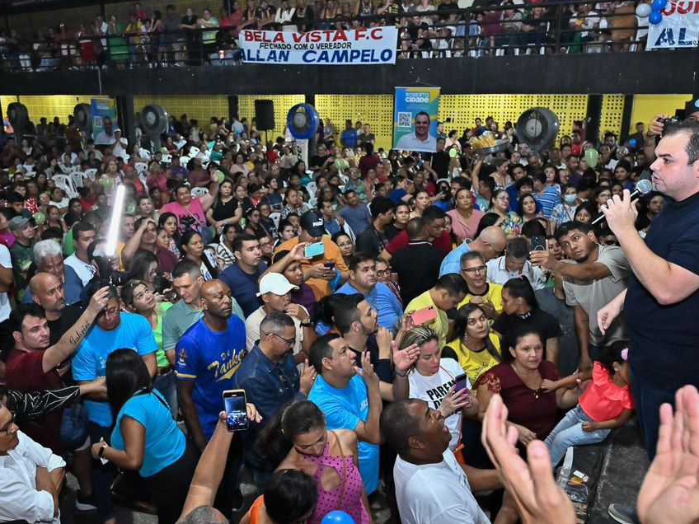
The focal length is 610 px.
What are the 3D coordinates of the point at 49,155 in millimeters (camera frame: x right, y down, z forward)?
(-7296, -2595, 14081)

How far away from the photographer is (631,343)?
103 inches

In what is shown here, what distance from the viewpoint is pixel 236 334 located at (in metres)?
4.02

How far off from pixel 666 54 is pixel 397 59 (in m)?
4.58

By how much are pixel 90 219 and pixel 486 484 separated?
447 centimetres

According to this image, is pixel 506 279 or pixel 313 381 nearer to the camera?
pixel 313 381

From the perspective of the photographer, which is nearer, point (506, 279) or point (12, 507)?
point (12, 507)

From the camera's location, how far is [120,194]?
18.6 feet

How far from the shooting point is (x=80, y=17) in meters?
22.9

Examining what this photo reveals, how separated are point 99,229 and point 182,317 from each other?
204 centimetres

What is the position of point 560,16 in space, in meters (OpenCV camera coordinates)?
(3.44, -4.04, 10.23)

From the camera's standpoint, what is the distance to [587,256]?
4.47 metres

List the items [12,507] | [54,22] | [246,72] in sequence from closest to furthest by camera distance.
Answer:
[12,507] < [246,72] < [54,22]

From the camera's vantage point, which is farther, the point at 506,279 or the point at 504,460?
the point at 506,279

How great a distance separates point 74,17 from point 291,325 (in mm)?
24466

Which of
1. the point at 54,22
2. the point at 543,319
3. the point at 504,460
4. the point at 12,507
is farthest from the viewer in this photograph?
the point at 54,22

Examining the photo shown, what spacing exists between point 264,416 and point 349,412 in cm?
52

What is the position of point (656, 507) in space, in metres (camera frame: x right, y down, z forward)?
(0.53, 0.43, 1.13)

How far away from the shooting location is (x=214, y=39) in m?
14.7

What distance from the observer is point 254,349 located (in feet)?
11.9

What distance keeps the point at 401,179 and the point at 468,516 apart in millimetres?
7691

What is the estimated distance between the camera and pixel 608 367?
3.73 metres

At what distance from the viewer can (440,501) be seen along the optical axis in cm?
244
